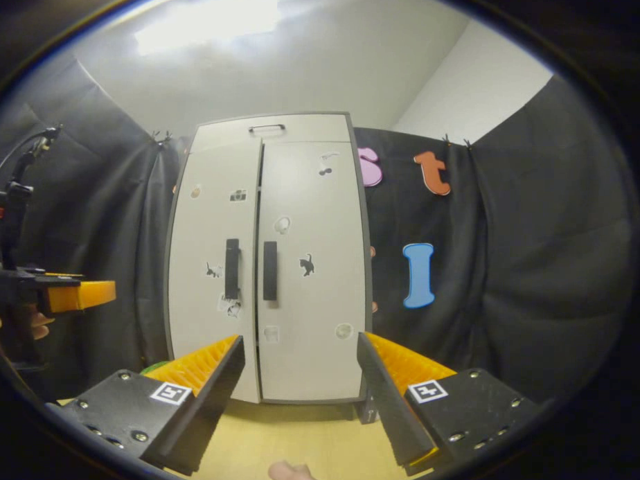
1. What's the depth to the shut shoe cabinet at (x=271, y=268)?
48.6 cm
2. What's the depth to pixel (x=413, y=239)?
91.7 cm
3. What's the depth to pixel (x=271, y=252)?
49.5 cm
